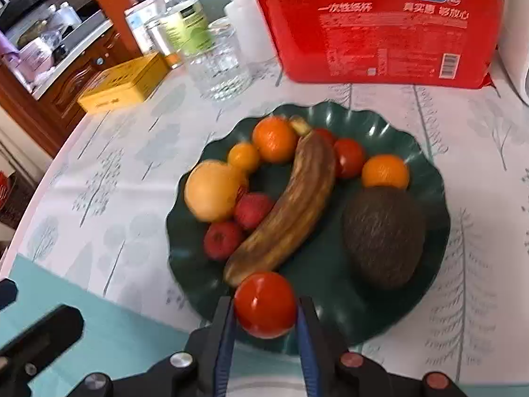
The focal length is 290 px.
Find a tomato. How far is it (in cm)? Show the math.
Position in the image: (265, 304)
Edge pixels: (234, 305), (296, 305)
Size in pixels = 296 − 234 = 62 px
Physical size ≈ 2.5 cm
Depth = focal length × physical size ÷ size in pixels = 290 × 2.5 ÷ 62 = 11.7 cm
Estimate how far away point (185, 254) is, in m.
0.24
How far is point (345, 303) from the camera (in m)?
0.20
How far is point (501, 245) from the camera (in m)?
0.19
